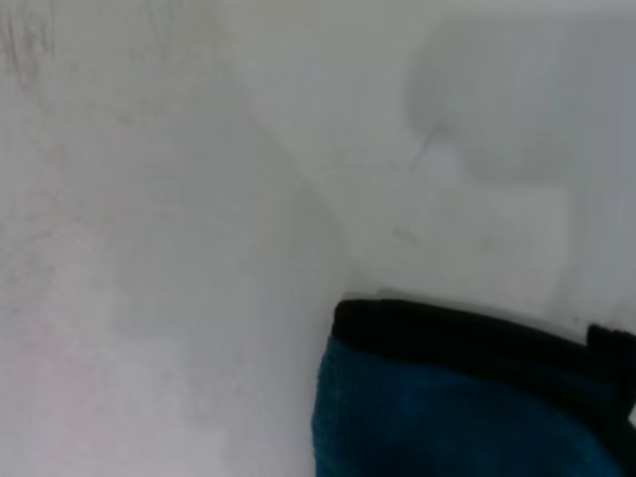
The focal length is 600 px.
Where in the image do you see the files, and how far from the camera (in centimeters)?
The camera can't see the files from here.

